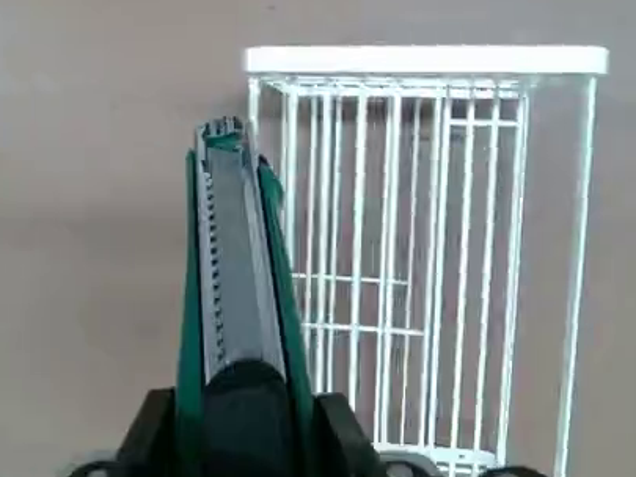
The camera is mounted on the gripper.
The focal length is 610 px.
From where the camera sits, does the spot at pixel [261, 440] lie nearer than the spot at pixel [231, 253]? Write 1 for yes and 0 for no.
1
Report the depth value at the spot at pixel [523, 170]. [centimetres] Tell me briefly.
47.0 cm.
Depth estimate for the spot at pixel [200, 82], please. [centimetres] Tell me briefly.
I'd estimate 48.0 cm.
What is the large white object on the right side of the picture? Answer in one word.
Rack
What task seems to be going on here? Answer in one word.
Placing
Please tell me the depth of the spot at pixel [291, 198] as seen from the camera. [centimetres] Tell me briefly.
The camera is 48.4 cm from the spot at pixel [291, 198].
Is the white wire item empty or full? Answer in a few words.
It looks empty
